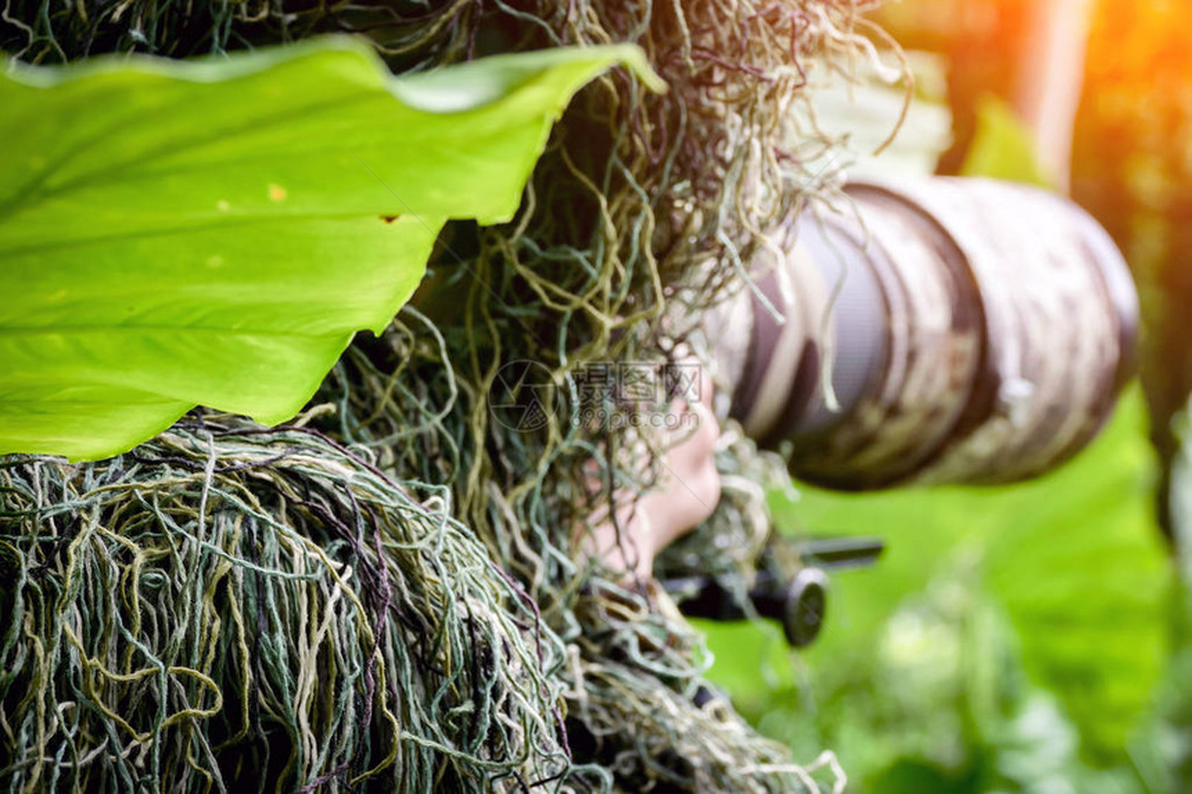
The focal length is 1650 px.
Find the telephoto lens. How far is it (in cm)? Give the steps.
Position in the image: (932, 336)
Endpoints: (720, 369), (1135, 302)
Span in pixels = sqrt((1135 - 720)^2 + (369 - 302)^2) = 420 px
Actual span ≈ 25.0 cm
Depth = focal length * actual span / span in pixels = 1650 * 25.0 / 420 = 98.2 cm
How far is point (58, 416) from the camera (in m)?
0.546
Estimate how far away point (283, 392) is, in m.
0.548
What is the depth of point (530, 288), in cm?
72.1
